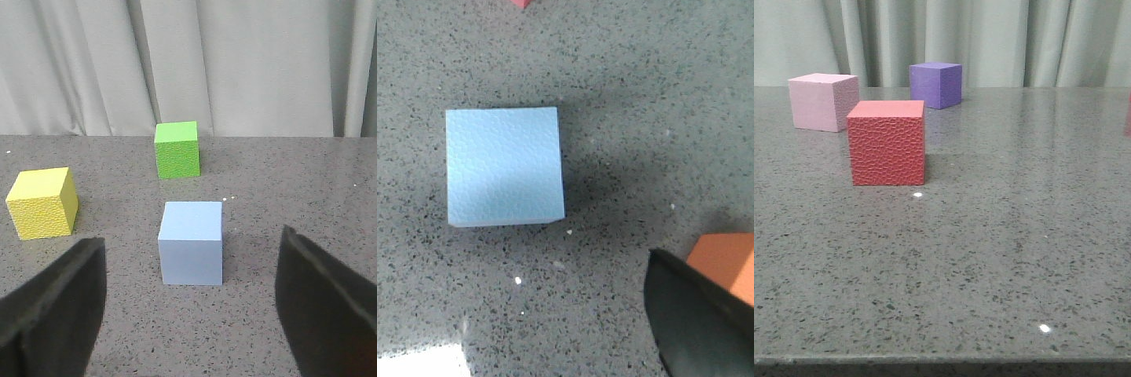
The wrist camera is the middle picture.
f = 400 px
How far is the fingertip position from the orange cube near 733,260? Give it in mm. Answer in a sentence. It measures 151 mm.
